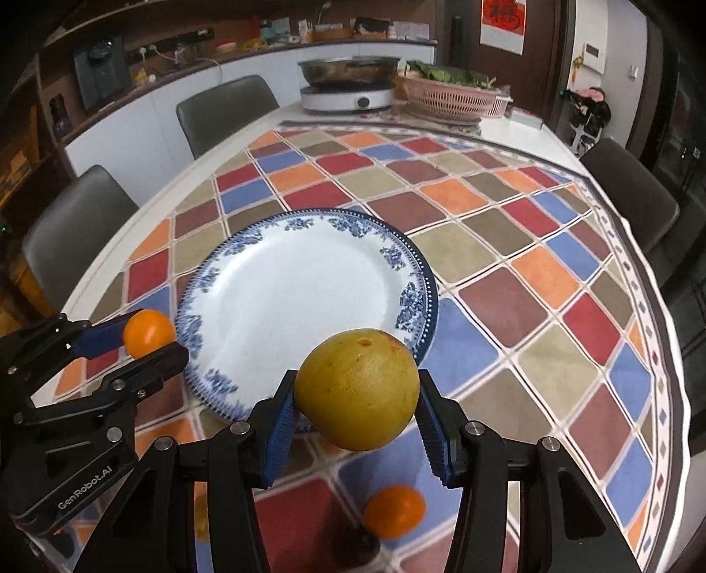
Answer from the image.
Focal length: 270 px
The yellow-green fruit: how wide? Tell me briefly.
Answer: 44mm, roughly.
